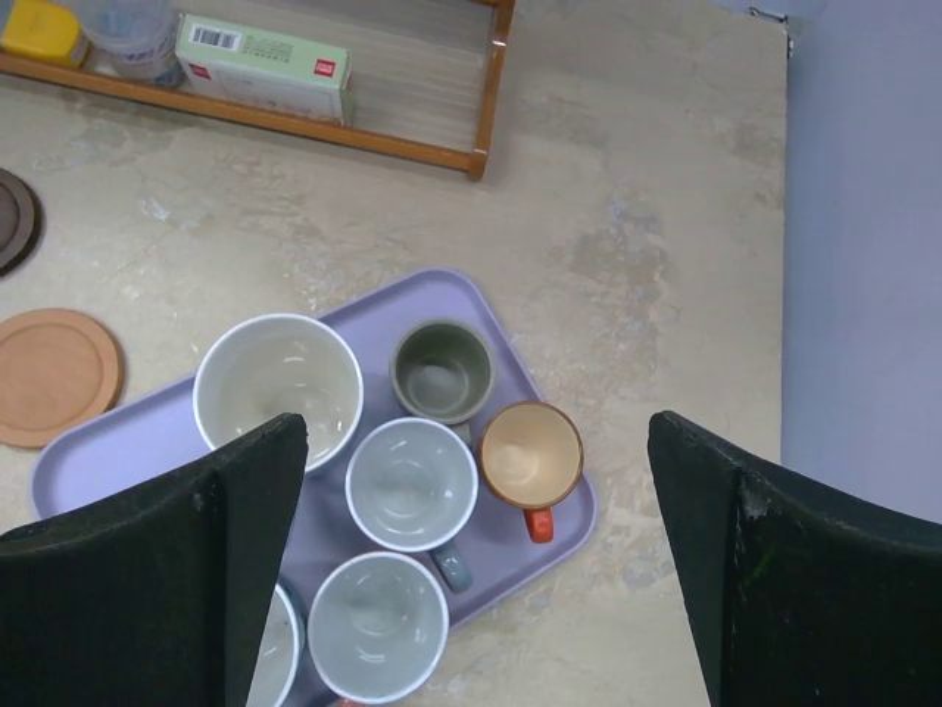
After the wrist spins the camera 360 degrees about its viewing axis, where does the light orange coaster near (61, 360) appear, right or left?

left

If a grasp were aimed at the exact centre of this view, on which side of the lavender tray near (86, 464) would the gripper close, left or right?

right

